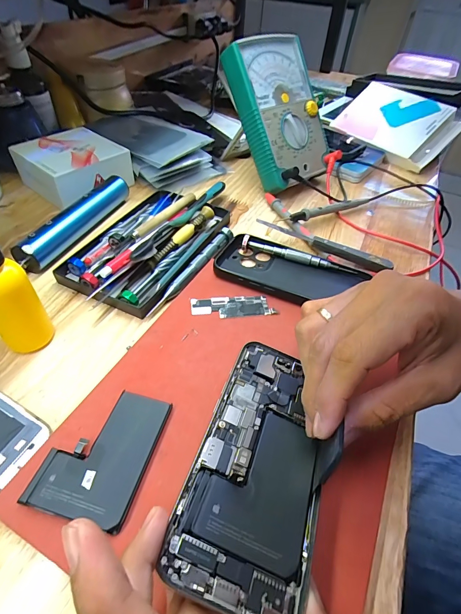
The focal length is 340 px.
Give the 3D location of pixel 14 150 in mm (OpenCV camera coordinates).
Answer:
(-253, -184, 394)

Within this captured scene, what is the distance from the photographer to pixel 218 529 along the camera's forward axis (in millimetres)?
158

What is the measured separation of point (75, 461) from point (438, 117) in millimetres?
643

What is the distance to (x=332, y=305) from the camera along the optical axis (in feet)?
0.681

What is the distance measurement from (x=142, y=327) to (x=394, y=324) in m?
0.194

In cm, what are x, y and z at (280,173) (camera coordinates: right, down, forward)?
(6.0, -16.2, 40.5)

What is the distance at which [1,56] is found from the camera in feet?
1.343

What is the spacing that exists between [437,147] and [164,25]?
569 millimetres

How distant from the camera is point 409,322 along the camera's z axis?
158mm

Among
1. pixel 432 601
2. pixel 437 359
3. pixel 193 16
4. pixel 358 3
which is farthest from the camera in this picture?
pixel 358 3

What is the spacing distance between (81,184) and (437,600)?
0.540 metres

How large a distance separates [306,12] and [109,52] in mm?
1623

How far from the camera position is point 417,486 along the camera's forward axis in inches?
12.27

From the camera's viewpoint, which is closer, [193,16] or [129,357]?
[129,357]

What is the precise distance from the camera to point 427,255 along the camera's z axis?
1.207 ft

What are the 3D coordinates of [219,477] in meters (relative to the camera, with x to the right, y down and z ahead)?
(-0.006, 0.089, 0.175)

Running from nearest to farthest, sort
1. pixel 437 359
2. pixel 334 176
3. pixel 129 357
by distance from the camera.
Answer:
pixel 437 359
pixel 129 357
pixel 334 176

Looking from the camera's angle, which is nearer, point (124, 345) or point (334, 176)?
point (124, 345)

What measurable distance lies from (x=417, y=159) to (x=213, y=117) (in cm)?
33.9

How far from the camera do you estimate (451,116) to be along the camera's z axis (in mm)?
517

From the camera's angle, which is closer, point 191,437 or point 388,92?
point 191,437

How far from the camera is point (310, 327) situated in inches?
7.88

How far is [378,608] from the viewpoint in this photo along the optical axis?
167 millimetres
